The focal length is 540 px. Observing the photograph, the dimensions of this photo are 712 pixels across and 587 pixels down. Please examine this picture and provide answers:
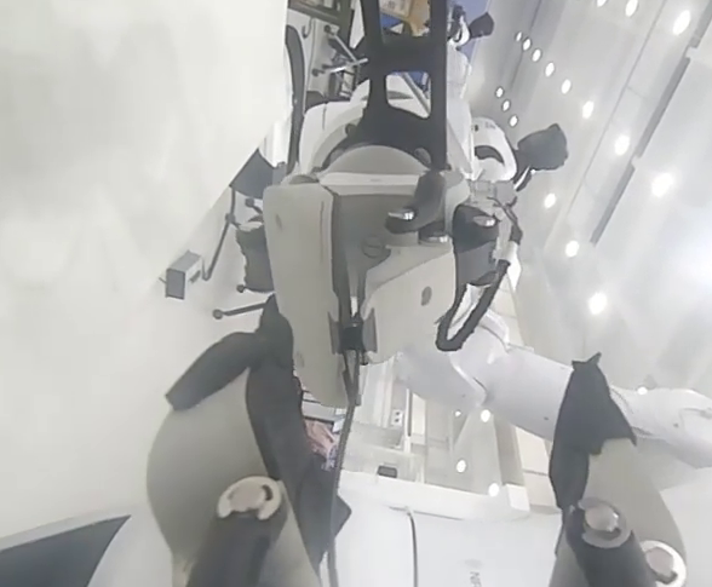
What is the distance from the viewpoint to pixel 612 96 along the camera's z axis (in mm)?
6067

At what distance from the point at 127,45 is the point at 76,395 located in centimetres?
18.8

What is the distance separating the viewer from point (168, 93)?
0.398 m

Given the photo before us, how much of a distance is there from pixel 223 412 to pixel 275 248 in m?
0.063

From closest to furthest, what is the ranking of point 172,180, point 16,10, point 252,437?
point 252,437
point 16,10
point 172,180

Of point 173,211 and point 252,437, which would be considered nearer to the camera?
point 252,437

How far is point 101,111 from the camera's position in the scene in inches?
12.38

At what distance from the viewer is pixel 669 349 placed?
15.853 ft

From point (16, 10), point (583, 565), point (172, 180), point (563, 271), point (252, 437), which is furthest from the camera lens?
point (563, 271)

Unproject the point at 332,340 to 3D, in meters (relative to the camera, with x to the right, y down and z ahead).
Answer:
(-0.005, 0.014, 0.146)

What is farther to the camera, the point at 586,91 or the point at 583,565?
the point at 586,91

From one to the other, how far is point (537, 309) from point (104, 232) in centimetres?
626.4

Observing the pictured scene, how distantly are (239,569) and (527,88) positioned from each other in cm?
753.9

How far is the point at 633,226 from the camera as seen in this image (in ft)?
18.428

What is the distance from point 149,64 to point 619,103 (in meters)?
6.714

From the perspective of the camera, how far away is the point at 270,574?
0.083m

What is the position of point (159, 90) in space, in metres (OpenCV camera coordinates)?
(-0.112, -0.116, 0.380)

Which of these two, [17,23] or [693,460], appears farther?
[693,460]

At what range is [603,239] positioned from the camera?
19.619 ft

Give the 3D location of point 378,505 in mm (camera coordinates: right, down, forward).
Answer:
(18, 160, 384)

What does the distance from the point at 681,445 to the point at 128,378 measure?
2.069 m

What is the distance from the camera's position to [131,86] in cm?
34.3

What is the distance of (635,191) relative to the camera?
5.695 m
